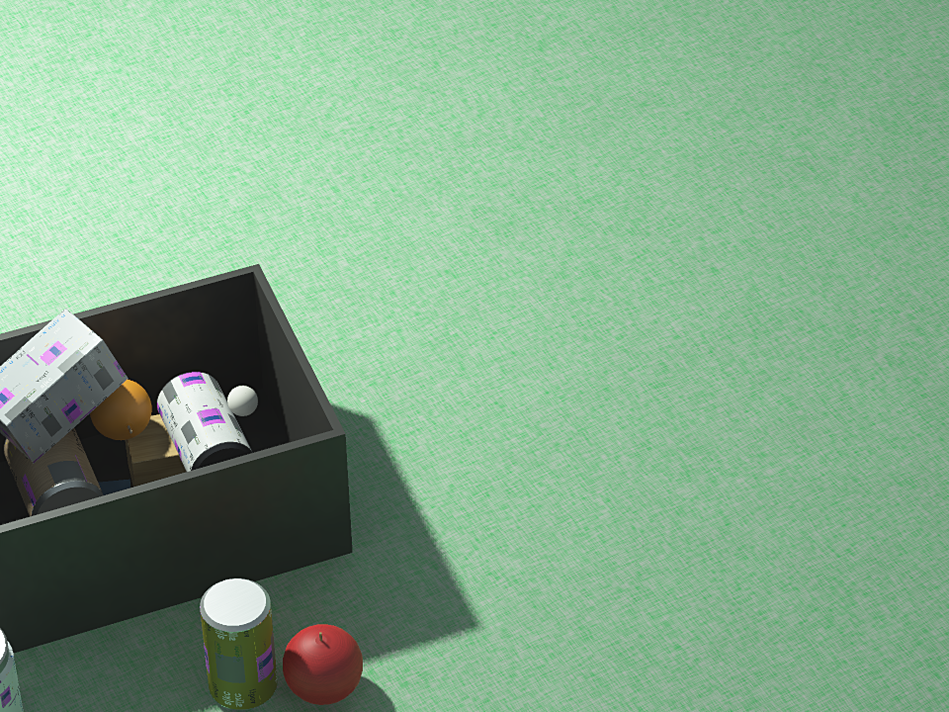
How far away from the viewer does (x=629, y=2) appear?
3.843 metres

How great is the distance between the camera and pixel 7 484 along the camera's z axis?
3287 mm

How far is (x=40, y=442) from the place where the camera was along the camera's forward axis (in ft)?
10.339

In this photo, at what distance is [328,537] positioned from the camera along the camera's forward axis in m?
3.189

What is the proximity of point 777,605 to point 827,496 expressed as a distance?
6.19 inches

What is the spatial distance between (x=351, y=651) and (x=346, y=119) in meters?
0.851

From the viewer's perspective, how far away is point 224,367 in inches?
131.48

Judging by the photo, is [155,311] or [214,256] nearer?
[155,311]

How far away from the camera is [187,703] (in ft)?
10.111

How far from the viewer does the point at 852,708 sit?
3.066 metres

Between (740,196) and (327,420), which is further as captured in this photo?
(740,196)

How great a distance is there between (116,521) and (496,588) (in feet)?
1.274

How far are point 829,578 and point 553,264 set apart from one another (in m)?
0.531

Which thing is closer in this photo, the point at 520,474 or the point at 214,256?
the point at 520,474

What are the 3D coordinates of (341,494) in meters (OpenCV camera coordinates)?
(-0.130, 0.136, 3.155)

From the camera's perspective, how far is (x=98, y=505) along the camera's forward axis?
119.59 inches

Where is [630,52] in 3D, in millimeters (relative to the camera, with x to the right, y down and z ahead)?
(182, -355, 3775)
